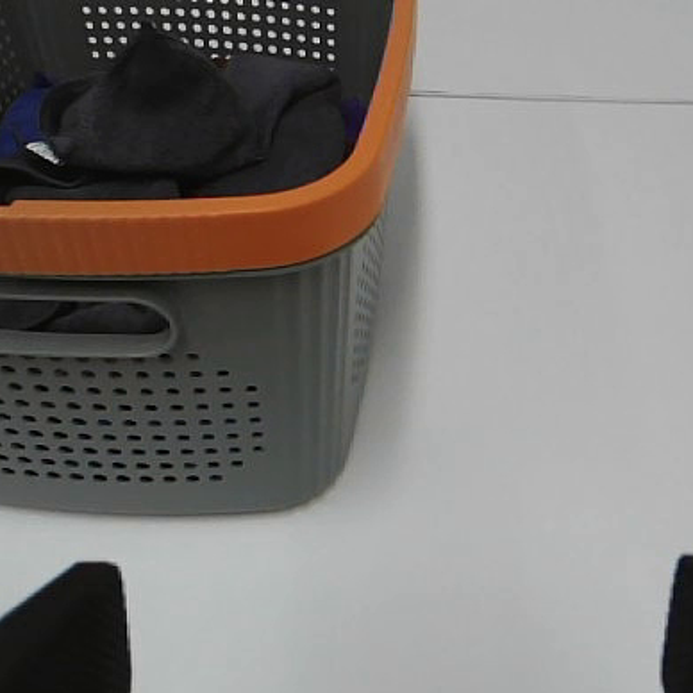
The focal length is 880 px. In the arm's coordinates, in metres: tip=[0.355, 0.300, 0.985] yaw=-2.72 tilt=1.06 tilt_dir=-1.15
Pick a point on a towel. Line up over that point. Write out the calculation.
Towel: pixel (195, 122)
Spot straight below the gripper: below the image
Error right in the image: about -0.098 m
Error up in the image: about 0.337 m
Image right, in the arm's axes = (cos(yaw), sin(yaw)) = (cos(-2.72), sin(-2.72)) = (-0.912, -0.409)
Image up, in the arm's axes = (-sin(yaw), cos(yaw)) = (0.409, -0.912)
Move = error right * image right + error up * image up = -0.098 * (-0.912, -0.409) + 0.337 * (0.409, -0.912) = (0.227, -0.267) m
New position = tip + move = (0.355, 0.300) + (0.227, -0.267) = (0.582, 0.033) m
Length of the move = sqrt(0.227^2 + (-0.267)^2) = 0.350 m
Already lined up (within 0.02 m)? 0.350 >= 0.02, so no
